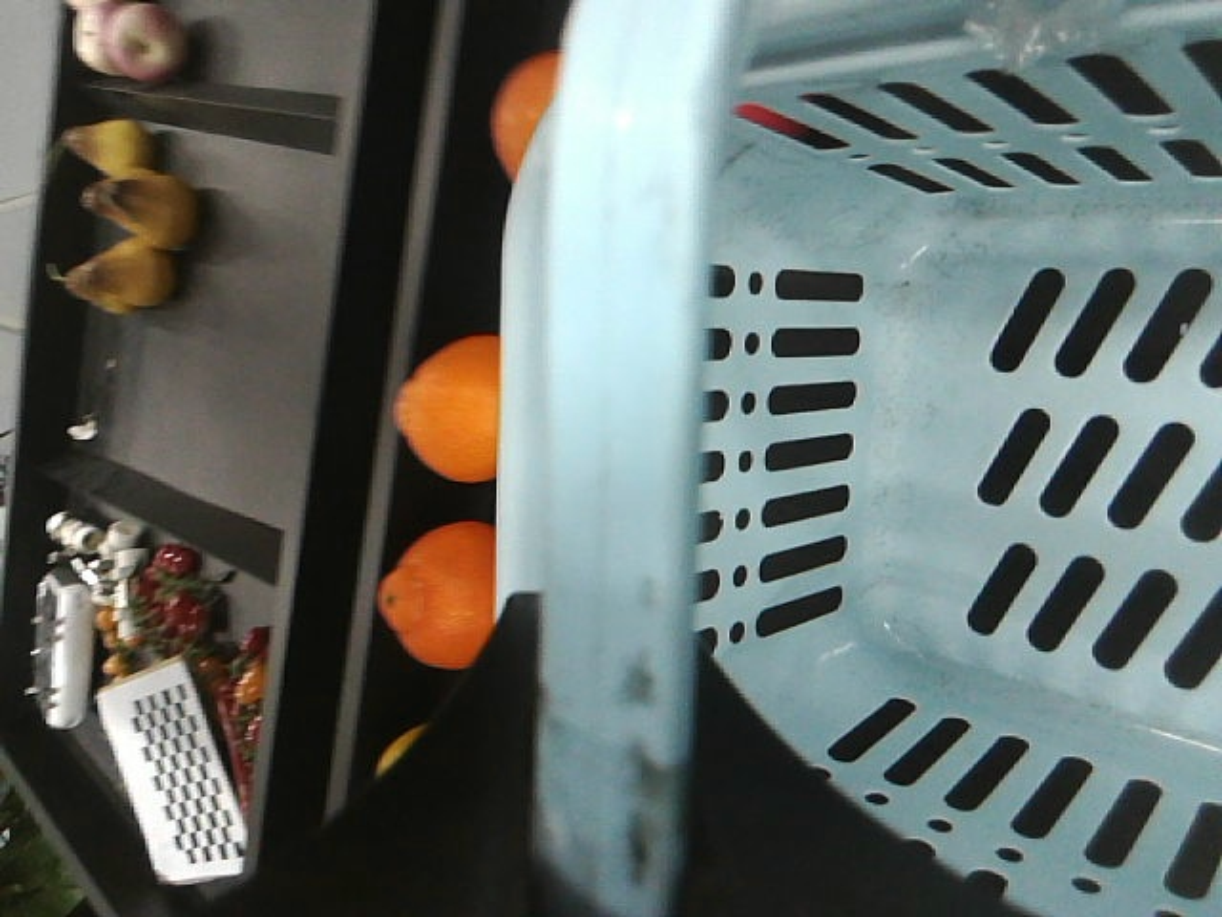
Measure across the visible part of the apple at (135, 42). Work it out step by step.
Real size ≈ 8.3 cm
Edge pixels: (104, 42), (186, 42)
Apparent size = 186 − 104 = 82 px
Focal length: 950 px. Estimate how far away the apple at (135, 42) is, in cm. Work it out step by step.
Distance = focal length × real size ÷ apparent size = 950 × 8.3 ÷ 82 = 96.2 cm
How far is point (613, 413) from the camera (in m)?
0.077
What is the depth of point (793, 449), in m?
0.287
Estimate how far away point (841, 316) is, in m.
0.290
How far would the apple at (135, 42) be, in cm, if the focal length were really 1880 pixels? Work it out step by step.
Distance = focal length × real size ÷ apparent size = 1880 × 8.3 ÷ 82 = 190.3 cm
